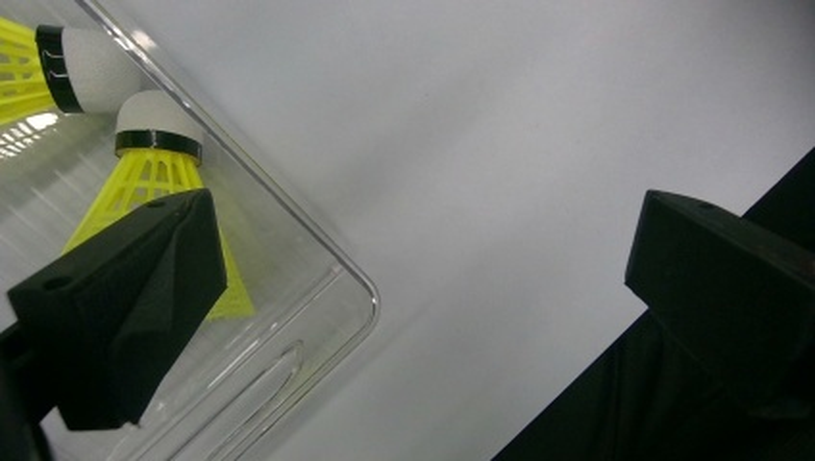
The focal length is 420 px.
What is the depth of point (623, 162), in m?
0.21
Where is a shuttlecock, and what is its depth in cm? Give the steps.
Pixel: (66, 70)
Opposite edges: (70, 29), (70, 112)
Size in the image = 112 − 29 = 83 px
Actual size ≈ 2.5 cm
Depth = focal length × actual size ÷ size in the image = 420 × 2.5 ÷ 83 = 12.7 cm
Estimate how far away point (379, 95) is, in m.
0.18
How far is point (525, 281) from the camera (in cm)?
20.5
